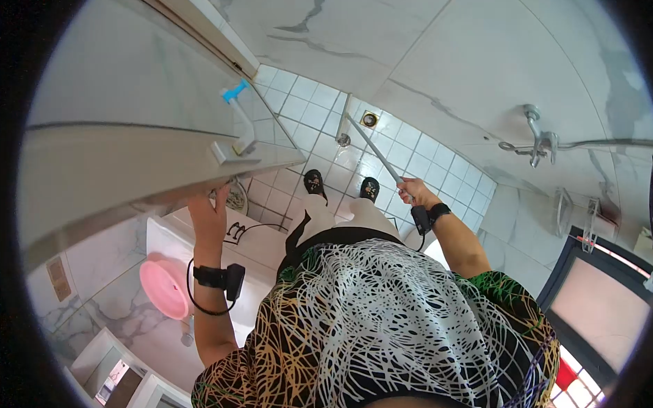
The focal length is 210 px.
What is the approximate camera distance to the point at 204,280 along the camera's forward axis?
0.32 m

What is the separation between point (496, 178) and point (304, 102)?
1423mm

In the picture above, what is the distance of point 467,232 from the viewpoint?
382 millimetres

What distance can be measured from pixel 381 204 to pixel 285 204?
61.9 centimetres

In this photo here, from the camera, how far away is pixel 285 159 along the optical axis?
1.30 meters

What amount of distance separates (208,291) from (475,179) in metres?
1.66

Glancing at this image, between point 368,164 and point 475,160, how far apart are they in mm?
758

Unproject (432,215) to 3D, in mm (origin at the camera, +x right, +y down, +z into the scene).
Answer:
(253, 28, 468)

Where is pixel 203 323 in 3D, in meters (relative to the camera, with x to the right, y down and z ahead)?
(-0.239, 0.226, 0.310)

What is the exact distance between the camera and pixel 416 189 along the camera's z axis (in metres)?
0.54

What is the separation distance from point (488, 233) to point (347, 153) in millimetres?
1204

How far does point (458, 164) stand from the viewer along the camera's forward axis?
1277 mm

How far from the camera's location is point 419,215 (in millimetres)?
463

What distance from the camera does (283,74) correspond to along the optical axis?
46.74 inches

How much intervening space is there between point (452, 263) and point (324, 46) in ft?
2.93

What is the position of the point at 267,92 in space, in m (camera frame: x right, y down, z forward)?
(-0.397, -0.719, 1.220)

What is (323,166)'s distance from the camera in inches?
52.05

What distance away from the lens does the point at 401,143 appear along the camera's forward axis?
1276 mm
